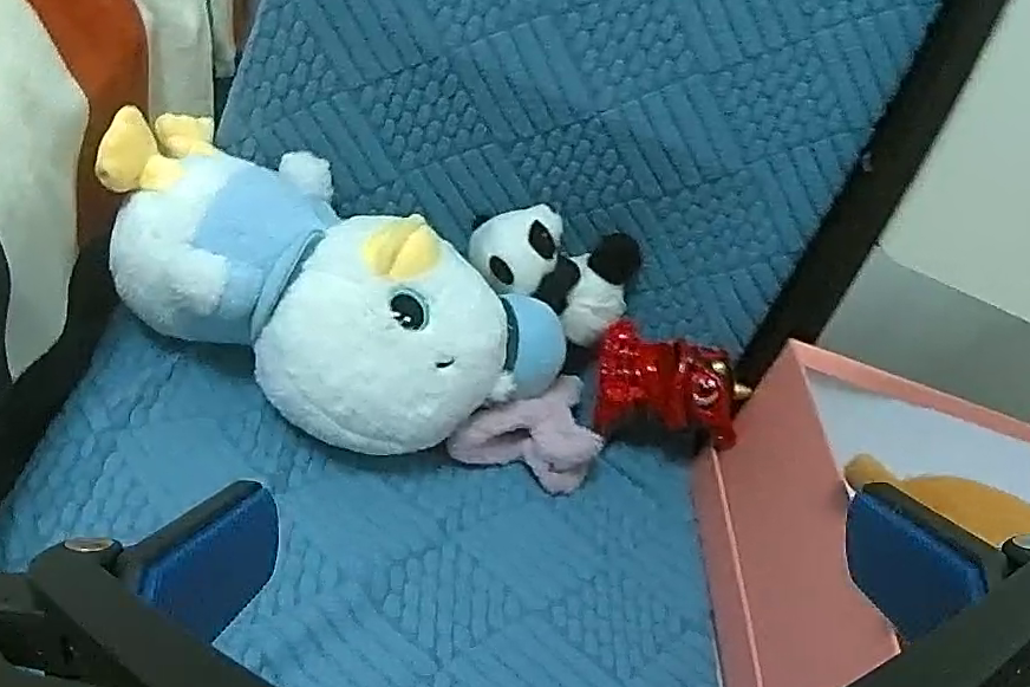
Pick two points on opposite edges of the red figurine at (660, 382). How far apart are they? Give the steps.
Physical span ~ 9.3 cm
Edges: (598, 375), (744, 392)
Apparent span = sqrt((744 - 598)**2 + (392 - 375)**2) = 147 px
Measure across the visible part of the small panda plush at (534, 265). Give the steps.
Physical span ~ 10.3 cm
Edges: (469, 241), (624, 298)
Apparent span = sqrt((624 - 469)**2 + (298 - 241)**2) = 165 px
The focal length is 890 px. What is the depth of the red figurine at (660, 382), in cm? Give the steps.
Depth = focal length * physical span / apparent span = 890 * 9.3 / 147 = 56.3 cm
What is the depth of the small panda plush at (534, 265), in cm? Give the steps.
Depth = focal length * physical span / apparent span = 890 * 10.3 / 165 = 55.6 cm
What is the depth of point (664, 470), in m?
0.58
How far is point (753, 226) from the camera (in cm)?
53.5
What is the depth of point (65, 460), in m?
0.40
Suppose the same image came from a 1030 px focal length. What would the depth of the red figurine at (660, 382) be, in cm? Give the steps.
Depth = focal length * physical span / apparent span = 1030 * 9.3 / 147 = 65.2 cm
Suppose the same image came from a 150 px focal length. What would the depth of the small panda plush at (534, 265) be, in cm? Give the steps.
Depth = focal length * physical span / apparent span = 150 * 10.3 / 165 = 9.4 cm
